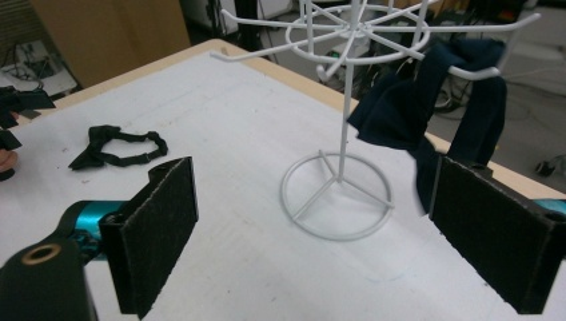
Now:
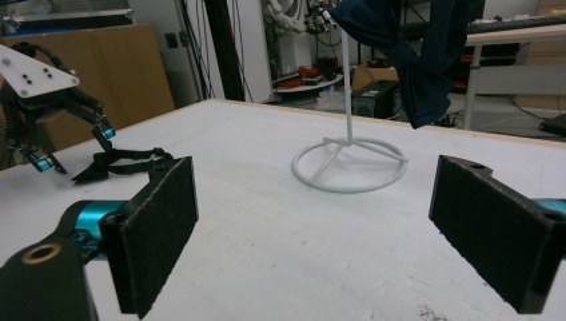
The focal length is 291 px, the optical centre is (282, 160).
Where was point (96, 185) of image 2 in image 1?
[92, 173]
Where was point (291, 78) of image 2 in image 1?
out of view
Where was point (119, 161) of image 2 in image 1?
[113, 142]
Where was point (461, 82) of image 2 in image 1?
[510, 13]
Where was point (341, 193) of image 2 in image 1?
[320, 237]
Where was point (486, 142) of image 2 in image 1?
hidden
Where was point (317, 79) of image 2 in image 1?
out of view
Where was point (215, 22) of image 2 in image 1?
out of view
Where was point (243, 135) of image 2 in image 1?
[240, 123]
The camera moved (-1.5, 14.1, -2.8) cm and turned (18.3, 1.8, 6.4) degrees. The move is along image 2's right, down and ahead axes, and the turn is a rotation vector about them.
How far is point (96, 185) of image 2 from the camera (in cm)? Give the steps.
Match in image 1: (92, 173)
Lens distortion: small
Without the rotation = (92, 173) rotated by (-18.3, -1.8, -6.4) degrees = (71, 297)
Parallax in y = 297 - 185 = 112 px
Pixels from centre = 297 - 160 = 137 px
Depth = (focal length · move down - pixels from centre · move ahead) / parallax = (291 · 14.1 - 137 · (-2.8)) / 112 = (4103.1 - (-383.6)) / 112 = 4486.7 / 112 = 40.1 cm
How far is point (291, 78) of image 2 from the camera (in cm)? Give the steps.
Match in image 1: out of view, so can't triangulate
Depth ≈ 299.5 cm
